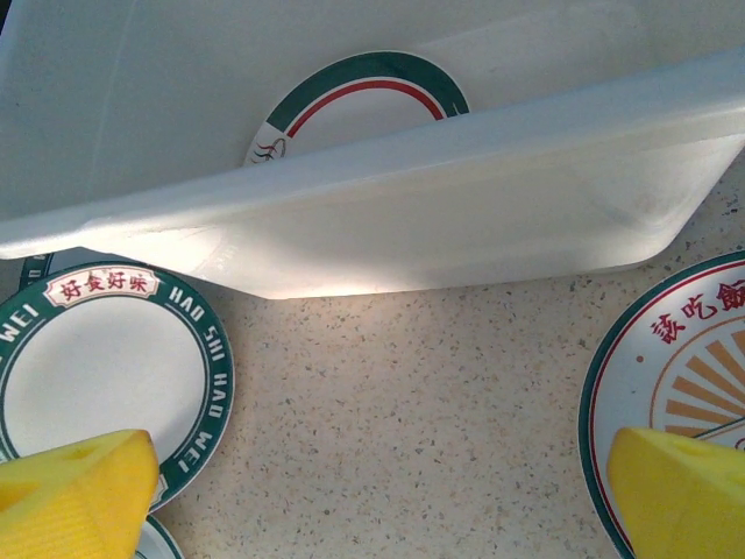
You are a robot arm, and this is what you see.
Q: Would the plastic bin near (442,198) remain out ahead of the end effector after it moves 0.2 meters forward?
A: no
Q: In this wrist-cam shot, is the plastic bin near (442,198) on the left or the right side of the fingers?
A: Looks like right.
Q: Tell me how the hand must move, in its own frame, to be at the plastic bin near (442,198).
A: You'd move 0.020 meters right, 0.033 meters up and 0.073 meters forward.
